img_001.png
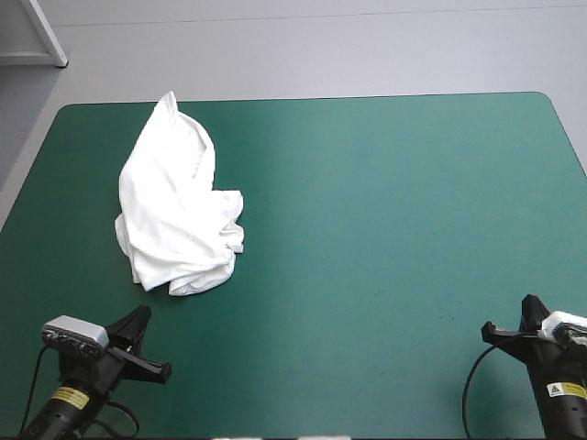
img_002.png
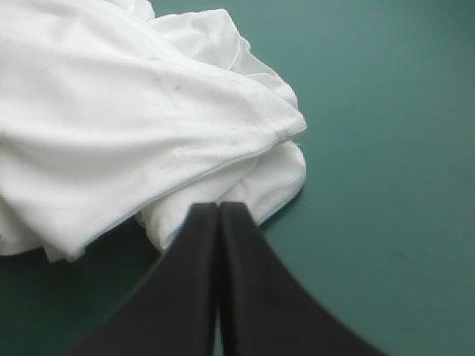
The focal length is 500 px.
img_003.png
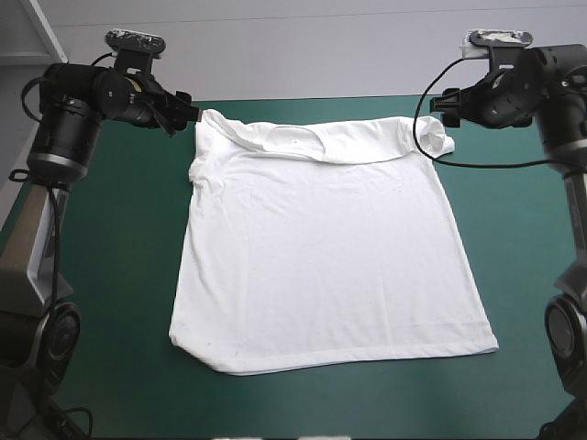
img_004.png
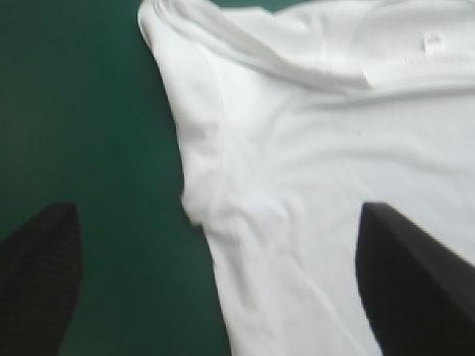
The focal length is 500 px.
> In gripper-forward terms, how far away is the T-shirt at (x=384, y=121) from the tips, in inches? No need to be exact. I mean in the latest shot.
Something like 11 inches.
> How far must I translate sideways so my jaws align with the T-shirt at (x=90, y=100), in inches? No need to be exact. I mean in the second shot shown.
It comes to 3 inches to the left.
